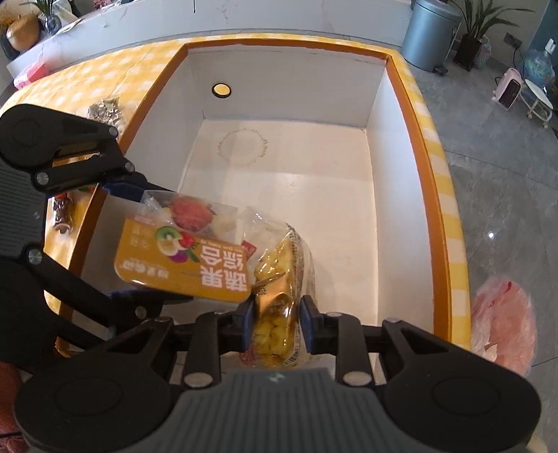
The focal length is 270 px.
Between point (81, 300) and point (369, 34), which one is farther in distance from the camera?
point (369, 34)

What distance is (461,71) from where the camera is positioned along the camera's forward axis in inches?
44.38

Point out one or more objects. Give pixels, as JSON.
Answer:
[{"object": "table", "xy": [442, 211]}, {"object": "pink plastic bag", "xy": [507, 319]}]

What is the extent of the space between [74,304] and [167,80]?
20.3cm

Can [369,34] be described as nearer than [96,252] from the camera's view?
No

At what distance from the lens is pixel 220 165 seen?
286 millimetres

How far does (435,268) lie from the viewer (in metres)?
0.138

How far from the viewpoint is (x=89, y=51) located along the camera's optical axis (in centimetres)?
123.6

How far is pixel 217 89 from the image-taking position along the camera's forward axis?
0.906 ft

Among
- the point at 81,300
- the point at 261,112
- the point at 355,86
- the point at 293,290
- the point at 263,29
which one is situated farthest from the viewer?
the point at 263,29

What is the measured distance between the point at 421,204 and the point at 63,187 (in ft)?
0.728

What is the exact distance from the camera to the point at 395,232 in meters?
0.207

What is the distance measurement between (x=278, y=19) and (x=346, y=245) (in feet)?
4.785

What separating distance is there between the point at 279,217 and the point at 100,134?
0.174m

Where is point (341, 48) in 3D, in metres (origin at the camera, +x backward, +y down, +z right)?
(-0.219, -0.174, 0.061)

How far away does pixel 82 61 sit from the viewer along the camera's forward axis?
128.9 centimetres

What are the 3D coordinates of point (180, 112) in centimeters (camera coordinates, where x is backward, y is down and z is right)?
(-24.9, -11.8, -10.1)

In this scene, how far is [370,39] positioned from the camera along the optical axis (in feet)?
3.868
